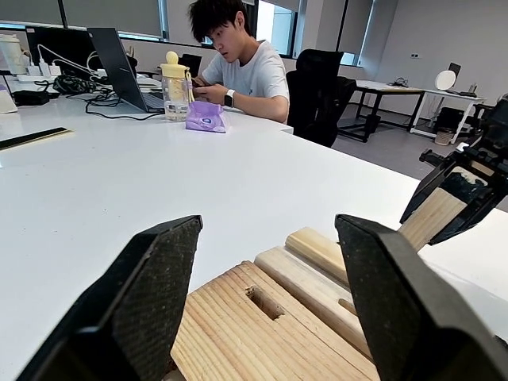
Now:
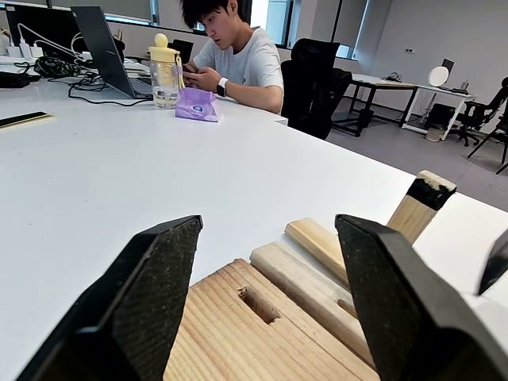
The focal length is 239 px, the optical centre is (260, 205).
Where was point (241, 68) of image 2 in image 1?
[248, 80]
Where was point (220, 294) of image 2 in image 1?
[229, 293]
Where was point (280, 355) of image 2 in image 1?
[284, 348]
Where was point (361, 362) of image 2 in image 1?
[360, 355]
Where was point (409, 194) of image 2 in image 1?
moved
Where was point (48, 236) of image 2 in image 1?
[71, 242]
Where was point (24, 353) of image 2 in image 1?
hidden
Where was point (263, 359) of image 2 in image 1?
[269, 351]
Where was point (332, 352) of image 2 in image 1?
[333, 345]
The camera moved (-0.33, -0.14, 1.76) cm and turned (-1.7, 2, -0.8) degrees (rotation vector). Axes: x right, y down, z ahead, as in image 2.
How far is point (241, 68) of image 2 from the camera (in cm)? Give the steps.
Same point in image 1: (248, 80)
Lens distortion: small
Without the rotation = (248, 80) rotated by (1.7, -2, 0.8) degrees = (241, 70)
Shift in y = 70 − 68 = 2 px, too small to triangulate
Depth by eye ≈ 100.4 cm
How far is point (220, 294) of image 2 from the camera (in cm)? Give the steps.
Same point in image 1: (229, 293)
Lens distortion: small
Without the rotation = (229, 293) rotated by (1.7, -2, 0.8) degrees = (220, 285)
Shift in y = 285 − 294 = -9 px, too small to triangulate
Depth by eye ≈ 19.1 cm
